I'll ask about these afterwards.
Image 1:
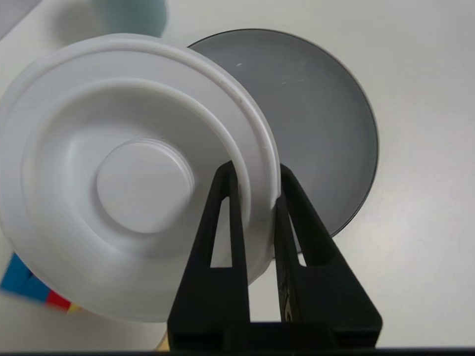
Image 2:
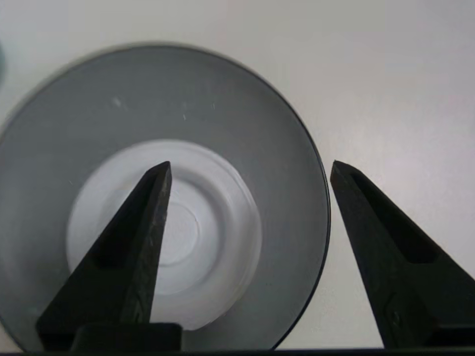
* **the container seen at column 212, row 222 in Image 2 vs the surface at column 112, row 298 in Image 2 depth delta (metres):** 0.15
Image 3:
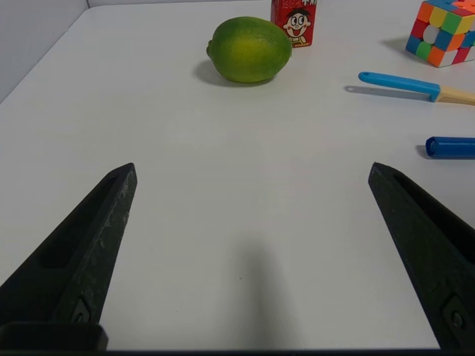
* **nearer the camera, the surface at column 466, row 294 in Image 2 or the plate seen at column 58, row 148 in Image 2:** surface at column 466, row 294 in Image 2
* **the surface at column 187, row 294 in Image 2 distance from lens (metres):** 0.22
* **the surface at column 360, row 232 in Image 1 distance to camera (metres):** 0.31
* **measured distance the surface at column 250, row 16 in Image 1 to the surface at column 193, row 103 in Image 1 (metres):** 0.29
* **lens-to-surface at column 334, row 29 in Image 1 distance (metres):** 0.36
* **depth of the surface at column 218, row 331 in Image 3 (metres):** 0.17
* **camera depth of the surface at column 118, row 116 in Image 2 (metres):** 0.22
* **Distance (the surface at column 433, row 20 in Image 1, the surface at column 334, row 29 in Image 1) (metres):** 0.11
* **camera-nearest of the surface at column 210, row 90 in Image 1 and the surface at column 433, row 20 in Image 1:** surface at column 210, row 90 in Image 1
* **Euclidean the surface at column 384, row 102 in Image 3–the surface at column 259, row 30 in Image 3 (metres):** 0.14
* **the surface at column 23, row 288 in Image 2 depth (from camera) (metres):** 0.21
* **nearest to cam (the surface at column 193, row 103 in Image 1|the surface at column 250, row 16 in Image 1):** surface at column 193, row 103 in Image 1
